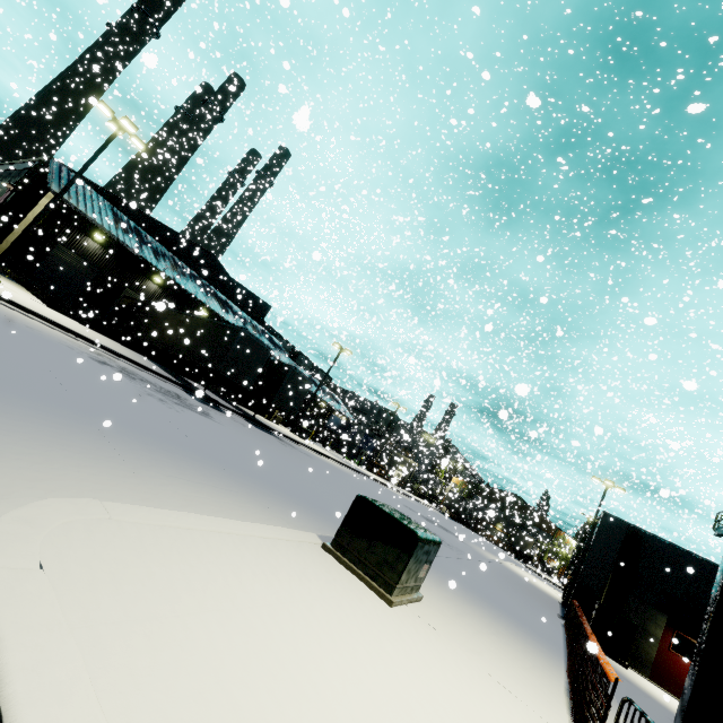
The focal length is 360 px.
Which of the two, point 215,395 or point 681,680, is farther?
point 215,395

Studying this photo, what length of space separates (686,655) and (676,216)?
52.1 ft

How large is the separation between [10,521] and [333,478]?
1861 centimetres

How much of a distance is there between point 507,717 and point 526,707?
854mm

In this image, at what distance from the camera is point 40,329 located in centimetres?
1299

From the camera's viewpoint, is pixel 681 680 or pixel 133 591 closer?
pixel 133 591

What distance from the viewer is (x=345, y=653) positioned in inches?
137

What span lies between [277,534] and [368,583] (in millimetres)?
1612

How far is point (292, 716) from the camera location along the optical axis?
237 centimetres

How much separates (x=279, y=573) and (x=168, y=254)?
31.5 m

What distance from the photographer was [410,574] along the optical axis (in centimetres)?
581

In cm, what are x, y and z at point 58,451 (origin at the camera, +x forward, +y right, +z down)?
(475, -398, 118)

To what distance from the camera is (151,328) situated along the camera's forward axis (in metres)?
24.5

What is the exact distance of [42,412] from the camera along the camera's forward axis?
18.8 feet

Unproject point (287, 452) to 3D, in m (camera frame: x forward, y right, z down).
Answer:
(19.77, -4.05, 4.97)

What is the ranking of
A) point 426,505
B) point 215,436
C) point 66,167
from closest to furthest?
point 215,436
point 66,167
point 426,505

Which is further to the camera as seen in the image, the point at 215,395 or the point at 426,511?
the point at 426,511

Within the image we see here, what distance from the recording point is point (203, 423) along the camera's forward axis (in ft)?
44.4

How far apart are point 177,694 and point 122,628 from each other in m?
0.55

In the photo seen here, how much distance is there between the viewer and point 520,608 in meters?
11.8

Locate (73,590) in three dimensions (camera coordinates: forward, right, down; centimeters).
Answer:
(236, -188, 150)

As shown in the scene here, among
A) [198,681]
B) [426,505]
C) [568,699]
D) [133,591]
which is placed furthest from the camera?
[426,505]

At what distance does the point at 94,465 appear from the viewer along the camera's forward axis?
4945mm
